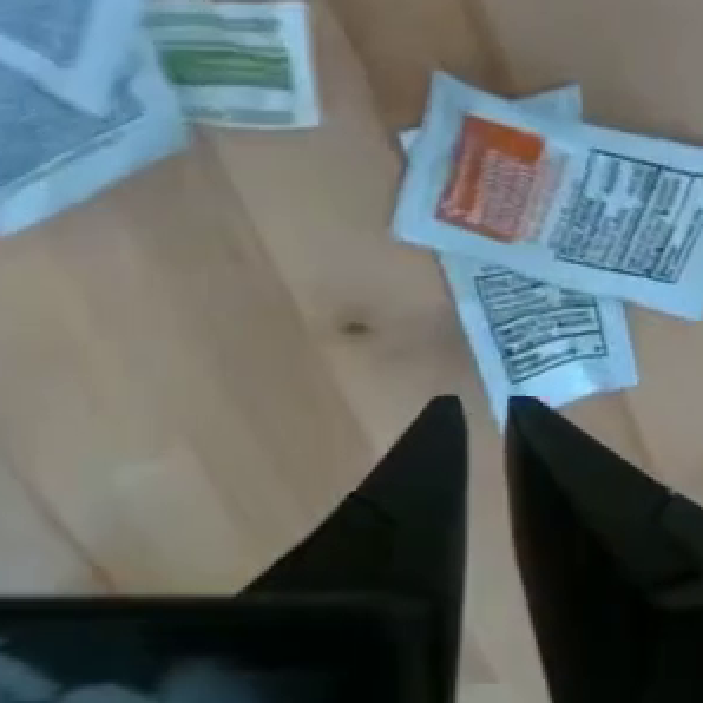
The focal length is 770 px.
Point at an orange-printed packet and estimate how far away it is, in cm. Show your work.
Position in the image: (590, 206)
Edge pixels: (560, 283), (602, 128)
Apparent size = √((602 − 560)² + (283 − 128)²) = 161 px
Real size ≈ 3.0 cm
Distance from the camera = focal length × real size / apparent size = 770 × 3.0 / 161 = 14.3 cm
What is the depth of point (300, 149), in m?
0.14
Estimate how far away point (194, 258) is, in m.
0.16
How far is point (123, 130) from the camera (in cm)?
13.7
